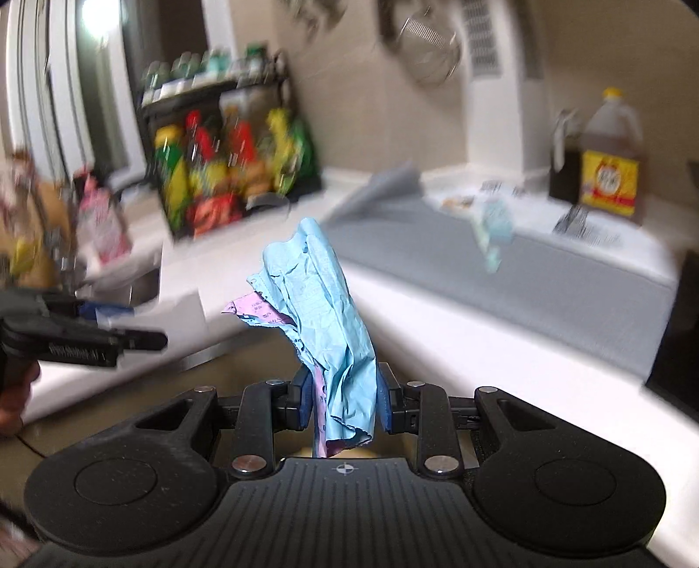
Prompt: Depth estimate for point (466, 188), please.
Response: 64.1 centimeters

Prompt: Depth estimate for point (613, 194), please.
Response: 42.8 centimeters

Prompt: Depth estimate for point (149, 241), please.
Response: 78.7 centimeters

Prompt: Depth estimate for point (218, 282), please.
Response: 47.7 centimeters

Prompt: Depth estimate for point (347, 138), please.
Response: 67.8 centimeters

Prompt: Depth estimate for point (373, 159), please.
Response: 63.5 centimeters

